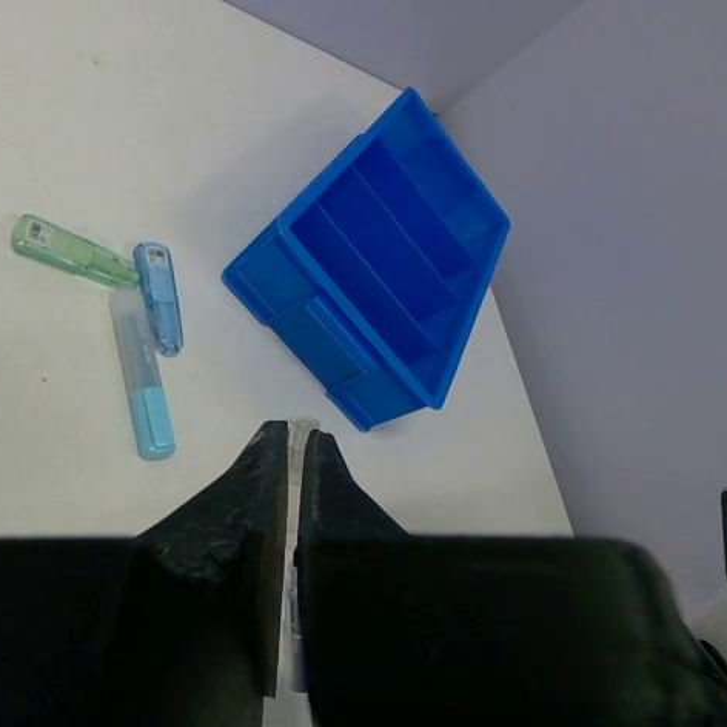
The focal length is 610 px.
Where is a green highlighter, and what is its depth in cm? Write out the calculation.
Position in the image: (39, 239)
Opposite edges: (15, 230), (138, 279)
Size in the image = √((138 - 15)² + (279 - 230)²) = 132 px
Actual size ≈ 8.2 cm
Depth = focal length · actual size / size in the image = 610 · 8.2 / 132 = 37.9 cm
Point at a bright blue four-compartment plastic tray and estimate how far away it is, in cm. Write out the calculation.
Position in the image: (368, 276)
Opposite edges: (312, 181), (464, 342)
Size in the image = √((464 - 312)² + (342 - 181)²) = 221 px
Actual size ≈ 19.7 cm
Depth = focal length · actual size / size in the image = 610 · 19.7 / 221 = 54.4 cm
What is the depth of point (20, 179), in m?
0.40
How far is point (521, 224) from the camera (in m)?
0.83
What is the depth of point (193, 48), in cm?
56.7
